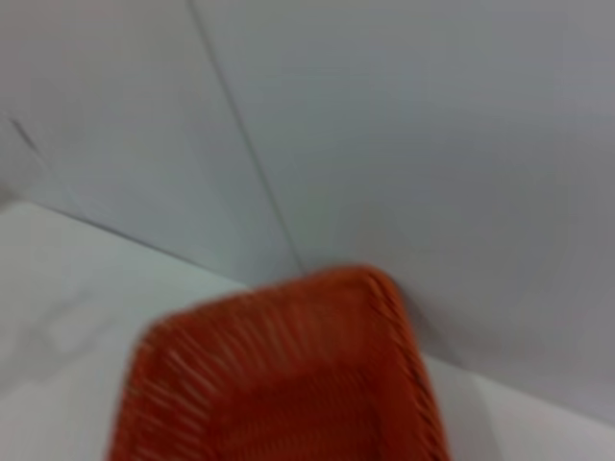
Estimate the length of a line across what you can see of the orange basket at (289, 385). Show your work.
True size ≈ 22.2 cm
Edges: (131, 363), (423, 363)
Apparent size = 423 - 131 = 292 px
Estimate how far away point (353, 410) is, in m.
0.491
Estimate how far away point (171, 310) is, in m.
0.648
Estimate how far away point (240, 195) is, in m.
0.487
